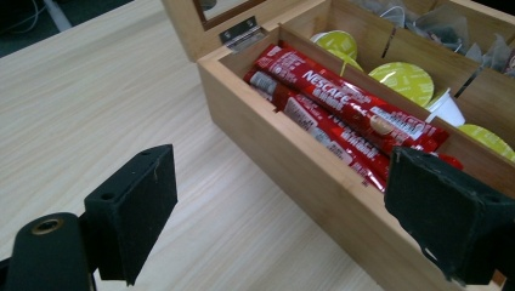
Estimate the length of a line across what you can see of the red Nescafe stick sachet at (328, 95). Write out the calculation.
Real size: about 14.5 cm
Edges: (259, 58), (432, 151)
Size in the image = sqrt((432 - 259)^2 + (151 - 58)^2) = 196 px
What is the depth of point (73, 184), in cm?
23.1
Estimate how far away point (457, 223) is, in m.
0.07
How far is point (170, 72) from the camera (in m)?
0.31
